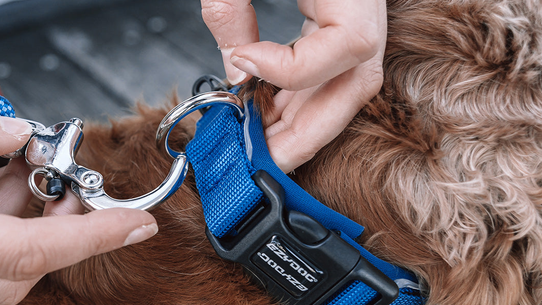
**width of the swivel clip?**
29 mm.

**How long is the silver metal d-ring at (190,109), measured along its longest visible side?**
34 mm.

